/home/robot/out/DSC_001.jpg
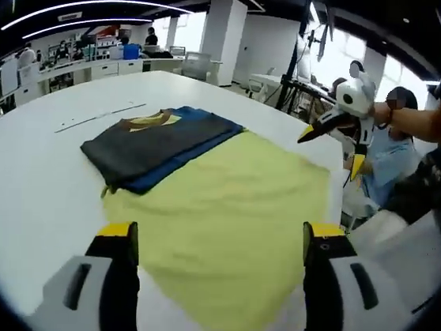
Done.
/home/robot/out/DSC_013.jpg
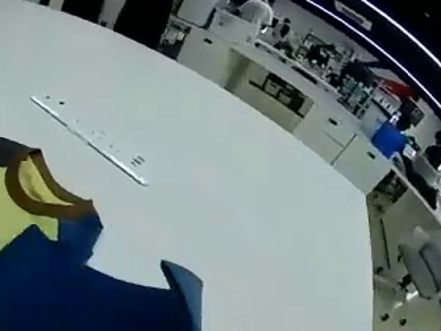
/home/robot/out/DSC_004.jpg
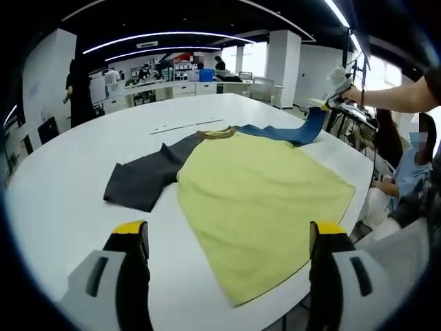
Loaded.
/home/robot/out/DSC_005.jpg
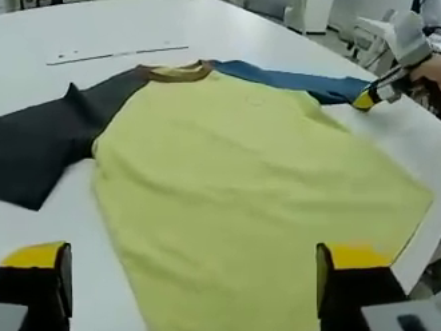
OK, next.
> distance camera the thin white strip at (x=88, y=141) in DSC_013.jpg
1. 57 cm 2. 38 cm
2
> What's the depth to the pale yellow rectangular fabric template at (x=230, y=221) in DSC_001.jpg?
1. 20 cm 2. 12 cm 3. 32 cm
1
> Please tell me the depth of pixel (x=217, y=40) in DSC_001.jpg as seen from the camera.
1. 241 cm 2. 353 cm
2
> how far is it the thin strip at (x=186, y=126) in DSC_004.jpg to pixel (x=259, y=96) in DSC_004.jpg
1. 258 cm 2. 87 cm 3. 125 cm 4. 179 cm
1
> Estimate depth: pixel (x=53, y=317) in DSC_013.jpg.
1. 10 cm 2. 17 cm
2
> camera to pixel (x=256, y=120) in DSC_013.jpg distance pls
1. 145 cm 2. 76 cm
2
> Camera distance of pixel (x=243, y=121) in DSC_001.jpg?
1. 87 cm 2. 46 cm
2
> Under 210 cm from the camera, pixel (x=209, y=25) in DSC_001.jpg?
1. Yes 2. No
2
